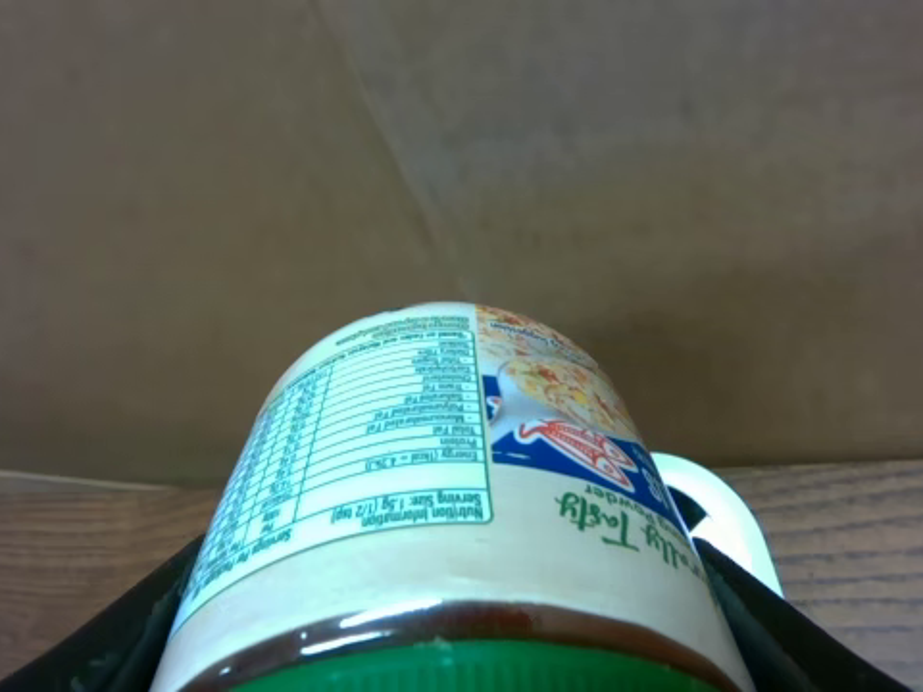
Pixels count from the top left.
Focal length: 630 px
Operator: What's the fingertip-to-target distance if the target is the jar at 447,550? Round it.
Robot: Roughly 4 centimetres
